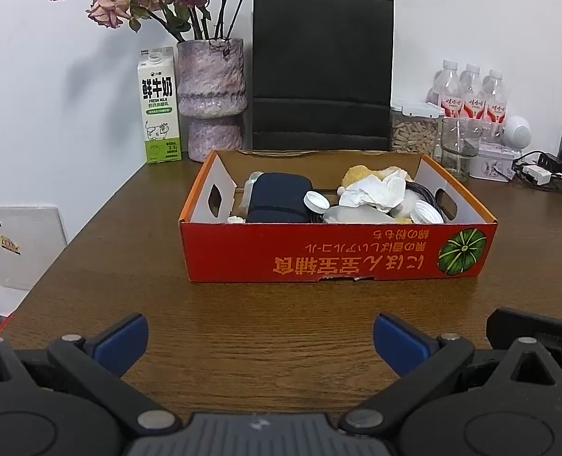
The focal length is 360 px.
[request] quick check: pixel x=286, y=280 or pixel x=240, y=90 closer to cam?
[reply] pixel x=286, y=280
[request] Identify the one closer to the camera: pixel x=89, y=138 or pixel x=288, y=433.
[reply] pixel x=288, y=433
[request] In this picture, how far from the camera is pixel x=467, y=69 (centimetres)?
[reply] ~64.4 cm
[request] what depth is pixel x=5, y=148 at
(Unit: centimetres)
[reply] ~76.8 cm
